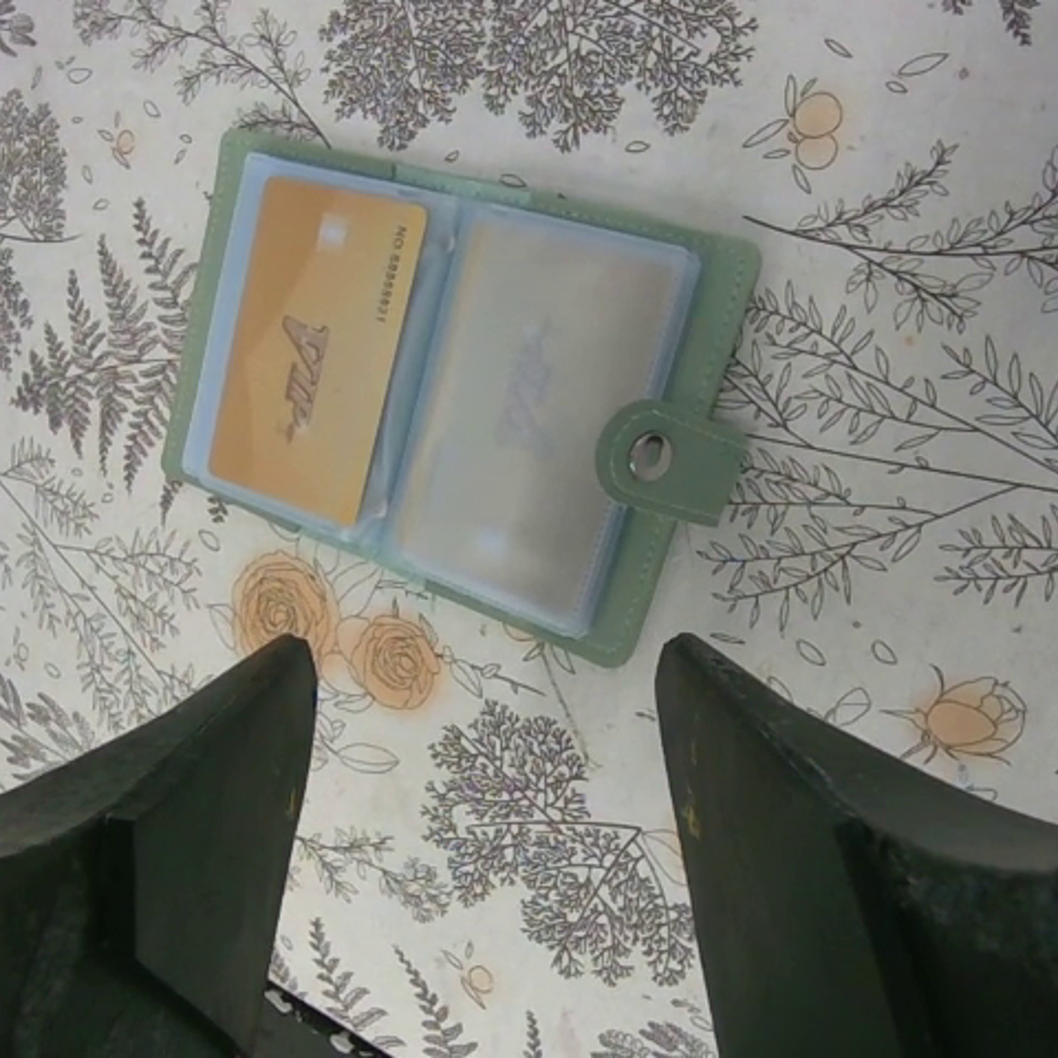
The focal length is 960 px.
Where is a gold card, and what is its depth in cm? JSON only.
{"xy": [333, 236], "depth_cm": 25.2}
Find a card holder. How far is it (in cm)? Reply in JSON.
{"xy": [477, 435], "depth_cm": 23.8}
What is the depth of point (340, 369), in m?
0.254
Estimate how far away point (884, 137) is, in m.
0.200
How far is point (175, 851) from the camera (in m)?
0.085
